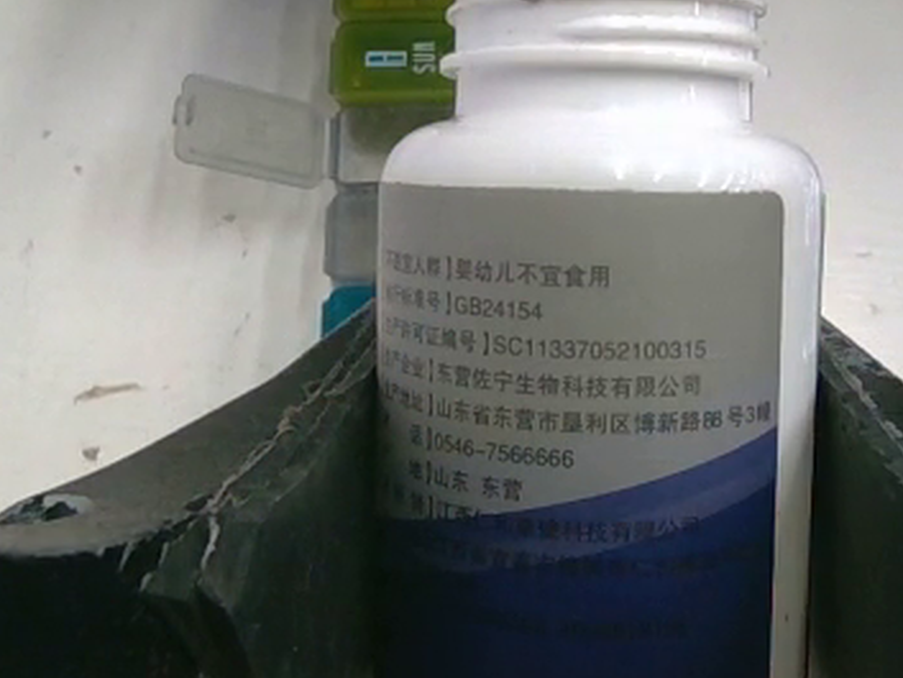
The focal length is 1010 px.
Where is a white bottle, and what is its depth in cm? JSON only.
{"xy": [599, 246], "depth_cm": 9.3}
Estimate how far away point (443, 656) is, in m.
0.10
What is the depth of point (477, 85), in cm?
10.4
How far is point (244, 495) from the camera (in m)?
0.08
